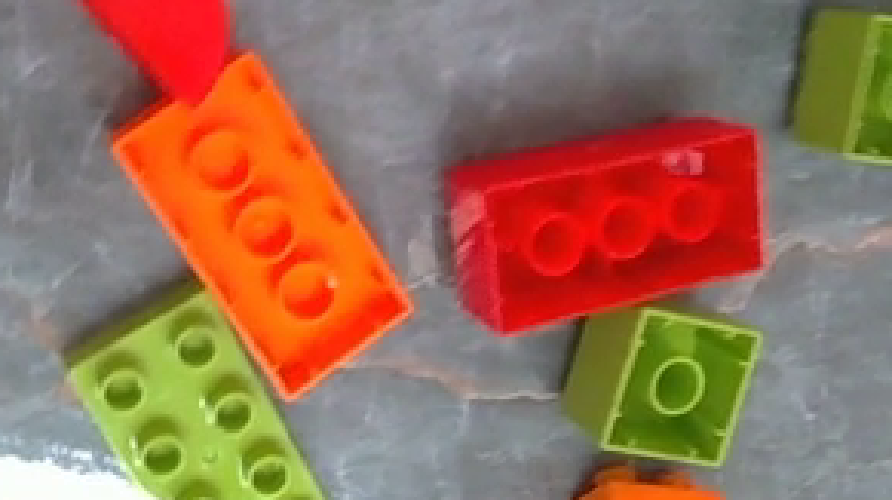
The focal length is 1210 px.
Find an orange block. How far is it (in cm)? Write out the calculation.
Location: (228, 170)
Opposite edges: (198, 271), (332, 179)
Span in the image = sqrt((332 - 198)^2 + (271 - 179)^2) = 163 px
True span: about 3.2 cm
Distance from the camera = focal length * true span / span in the image = 1210 * 3.2 / 163 = 23.8 cm
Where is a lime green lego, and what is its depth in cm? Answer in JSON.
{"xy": [890, 87], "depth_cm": 26.2}
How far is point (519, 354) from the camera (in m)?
0.270
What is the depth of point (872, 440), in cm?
30.6
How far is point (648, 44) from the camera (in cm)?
26.7
